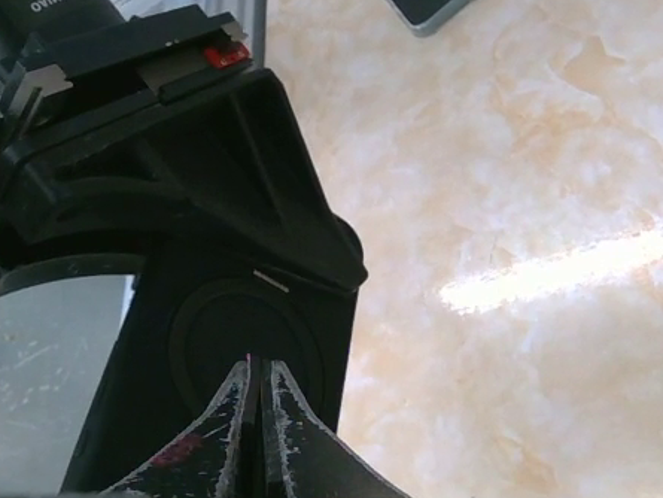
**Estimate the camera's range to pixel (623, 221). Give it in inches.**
Approx. 13.3 in

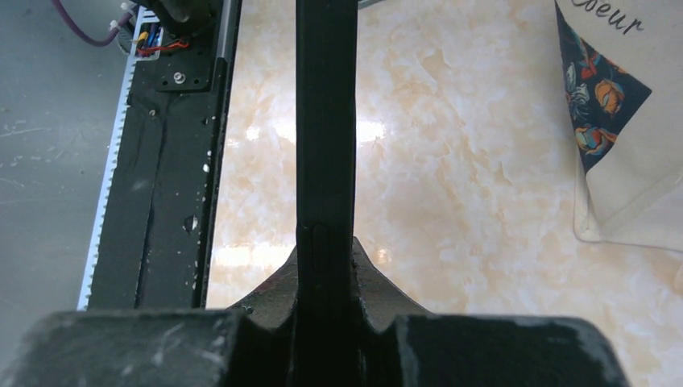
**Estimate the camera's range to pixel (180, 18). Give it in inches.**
Approx. 15.7 in

